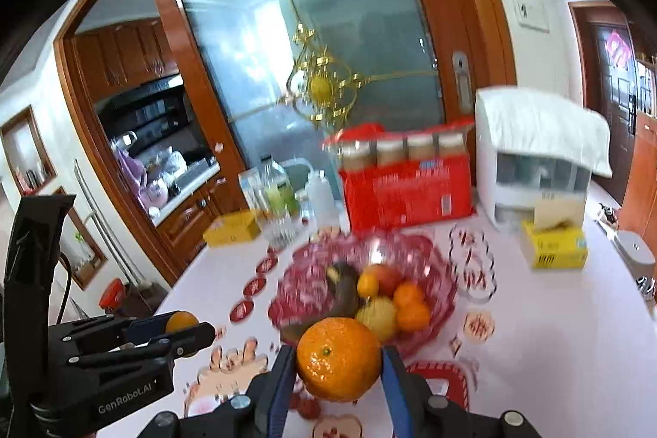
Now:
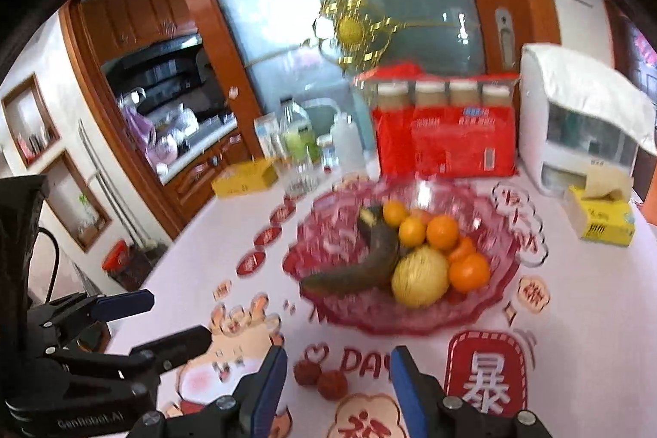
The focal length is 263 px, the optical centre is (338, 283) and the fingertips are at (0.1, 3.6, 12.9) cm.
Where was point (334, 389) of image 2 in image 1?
[310, 413]
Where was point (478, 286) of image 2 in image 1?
[421, 328]
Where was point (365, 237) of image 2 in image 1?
[331, 290]
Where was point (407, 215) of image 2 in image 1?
[363, 272]
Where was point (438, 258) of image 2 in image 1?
[388, 306]
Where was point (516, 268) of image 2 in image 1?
[452, 311]
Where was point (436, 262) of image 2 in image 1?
[386, 310]
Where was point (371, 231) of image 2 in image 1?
[336, 286]
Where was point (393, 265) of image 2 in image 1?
[352, 314]
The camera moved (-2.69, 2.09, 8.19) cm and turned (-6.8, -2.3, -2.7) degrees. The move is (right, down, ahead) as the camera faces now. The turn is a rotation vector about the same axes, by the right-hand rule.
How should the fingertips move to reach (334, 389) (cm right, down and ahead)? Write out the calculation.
Match in image 1: (310, 413)
Lens distortion: too large to triangulate
Estimated depth ≈ 24.5 cm
Right of the camera ≈ -0.3 cm
Down from the camera ≈ 10.5 cm
Offset = (right, down, depth) - fingertips = (-0.3, 10.5, 24.5) - (0.1, 3.6, 12.9) = (-0.4, 6.9, 11.6) cm
Between the fingers? no
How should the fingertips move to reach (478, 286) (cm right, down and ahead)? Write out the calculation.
Match in image 1: (421, 328)
Lens distortion: too large to triangulate
Estimated depth ≈ 23.8 cm
Right of the camera ≈ 14.2 cm
Down from the camera ≈ 0.3 cm
Offset = (right, down, depth) - fingertips = (14.2, 0.3, 23.8) - (0.1, 3.6, 12.9) = (14.1, -3.3, 10.9) cm
Between the fingers? no
